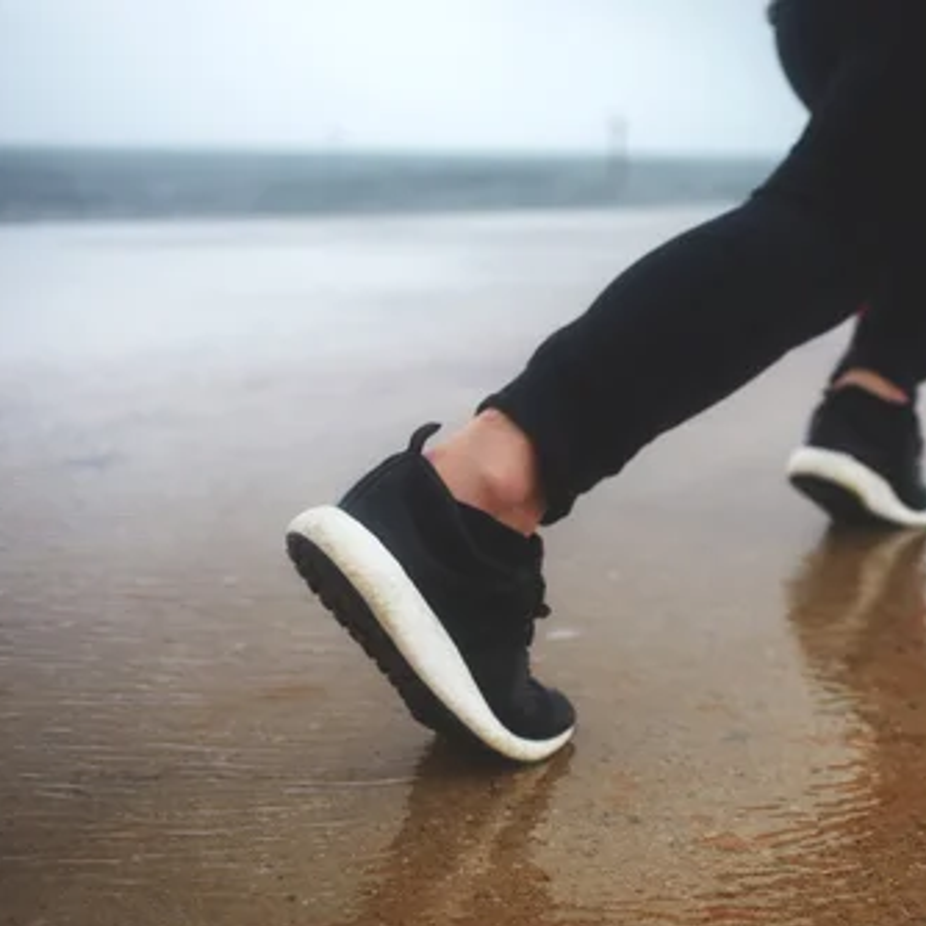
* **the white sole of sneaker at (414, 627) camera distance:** 1.5 m.
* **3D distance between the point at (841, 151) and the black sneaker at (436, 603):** 0.5 m.
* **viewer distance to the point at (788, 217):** 1.7 m.
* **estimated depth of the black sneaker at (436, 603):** 1.5 m.
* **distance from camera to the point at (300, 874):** 1.4 m.
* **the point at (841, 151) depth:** 1.7 m.
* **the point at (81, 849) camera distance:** 1.4 m.
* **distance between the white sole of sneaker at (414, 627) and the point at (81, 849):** 0.3 m.
